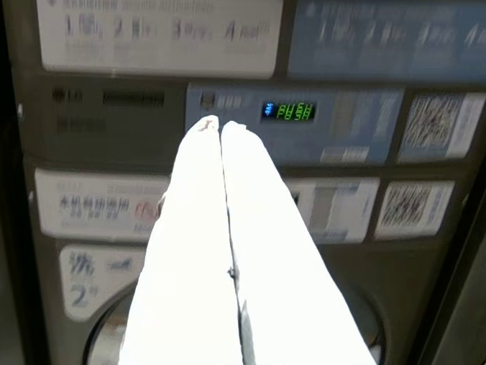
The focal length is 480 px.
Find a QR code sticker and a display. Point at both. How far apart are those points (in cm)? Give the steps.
QR code sticker: at (436, 109), depth ~ 63.1 cm
Display: at (295, 111), depth ~ 61.6 cm
Difference in the image plane ~ 19.1 cm
Depth difference = 63.1 - 61.6 = 1.5 cm
Total distance = sqrt(difference in the image plane**2 + depth difference**2) = sqrt(19.1**2 + 1.5**2) = 19.2 cm
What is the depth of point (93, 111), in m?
0.612
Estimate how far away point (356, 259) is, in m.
0.746
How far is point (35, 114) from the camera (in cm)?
62.1
